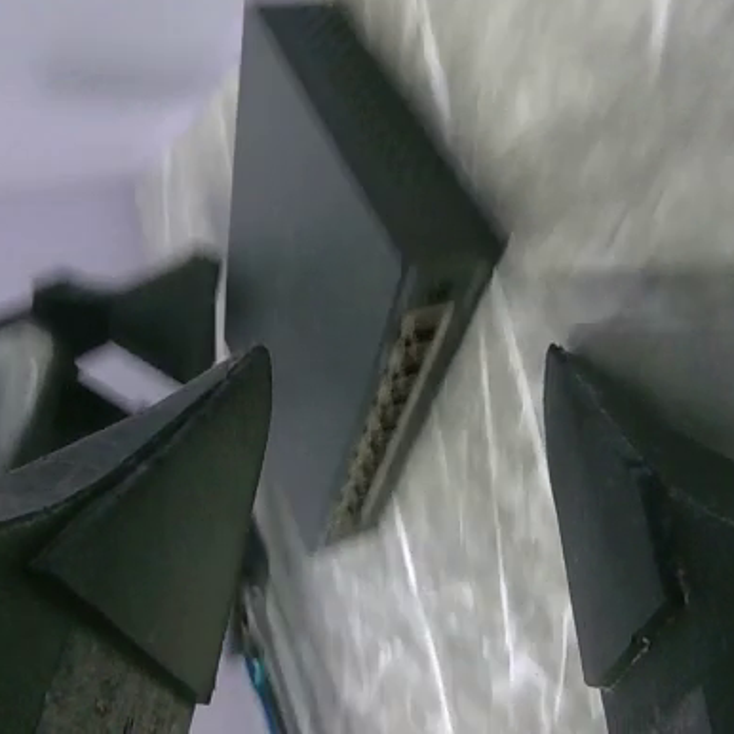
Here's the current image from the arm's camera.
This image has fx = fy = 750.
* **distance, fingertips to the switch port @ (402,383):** 36 millimetres
